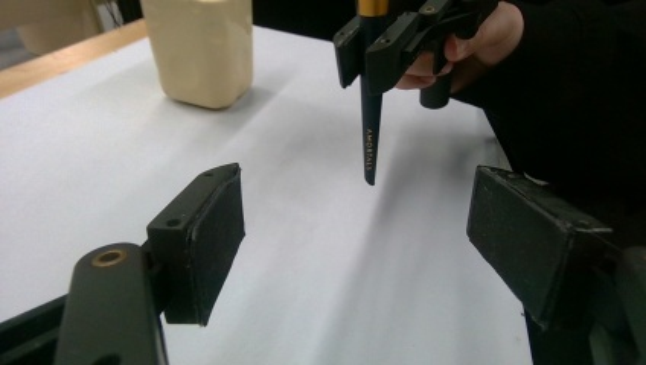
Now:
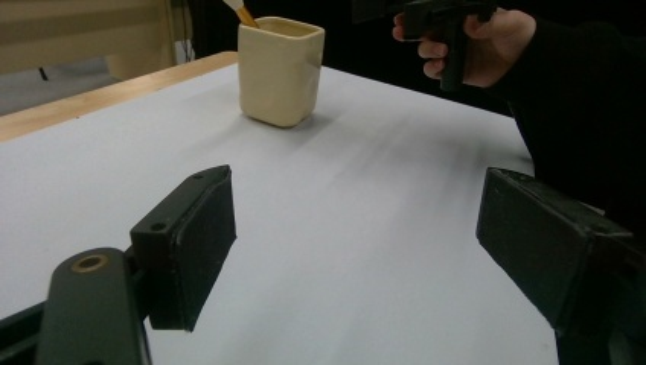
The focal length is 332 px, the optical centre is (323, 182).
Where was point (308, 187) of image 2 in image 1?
[249, 182]
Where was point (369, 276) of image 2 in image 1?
[324, 284]
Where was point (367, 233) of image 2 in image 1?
[320, 230]
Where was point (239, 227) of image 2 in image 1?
hidden
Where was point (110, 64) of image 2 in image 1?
[24, 37]
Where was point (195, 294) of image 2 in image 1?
on the gripper
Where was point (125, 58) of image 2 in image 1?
[40, 28]
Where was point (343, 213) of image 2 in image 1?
[291, 209]
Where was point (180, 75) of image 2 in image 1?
[90, 52]
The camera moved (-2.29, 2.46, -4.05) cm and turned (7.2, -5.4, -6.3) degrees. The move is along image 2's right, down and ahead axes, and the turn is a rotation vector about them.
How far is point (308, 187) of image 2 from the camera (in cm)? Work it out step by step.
Same point in image 1: (249, 182)
Lens distortion: small
With the camera's turn undone = (249, 182) rotated by (-7.2, 5.4, 6.3) degrees = (279, 217)
Disparity in y = 217 − 187 = 30 px
Pixels from centre = 217 − 182 = 35 px
Depth = (focal length × move down − pixels from centre × move ahead) / disparity = (332 × 2.46 − 35 × (-4.05)) / 30 = (816.72 − (-141.75)) / 30 = 958.47 / 30 = 31.9 cm
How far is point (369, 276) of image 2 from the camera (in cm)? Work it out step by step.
Same point in image 1: (324, 284)
Lens distortion: small
With the camera's turn undone = (324, 284) rotated by (-7.2, 5.4, 6.3) degrees = (342, 333)
Disparity in y = 333 − 276 = 57 px
Pixels from centre = 333 − 182 = 151 px
Depth = (focal length × move down − pixels from centre × move ahead) / disparity = (332 × 2.46 − 151 × (-4.05)) / 57 = (816.72 − (-611.55)) / 57 = 1428.27 / 57 = 25.1 cm
